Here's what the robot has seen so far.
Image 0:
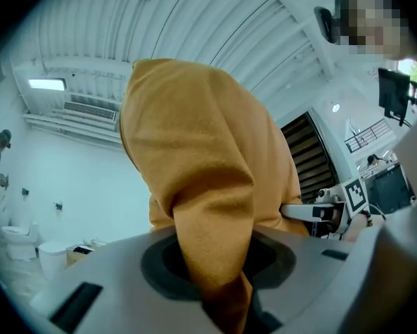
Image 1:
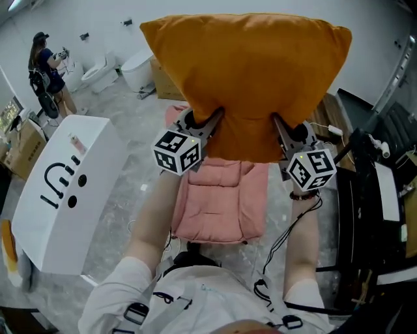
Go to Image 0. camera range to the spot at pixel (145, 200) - 187 cm
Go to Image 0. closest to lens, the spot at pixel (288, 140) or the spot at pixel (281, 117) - the spot at pixel (281, 117)
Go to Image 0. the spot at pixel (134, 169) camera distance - 200 cm
